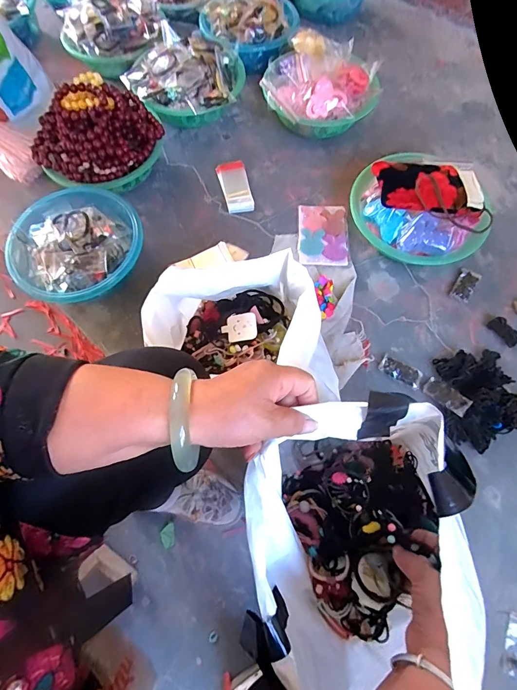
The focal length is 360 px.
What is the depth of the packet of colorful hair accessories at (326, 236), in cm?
69.4
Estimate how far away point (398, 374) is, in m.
0.586
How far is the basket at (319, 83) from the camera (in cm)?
76.5
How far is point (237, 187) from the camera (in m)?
0.722
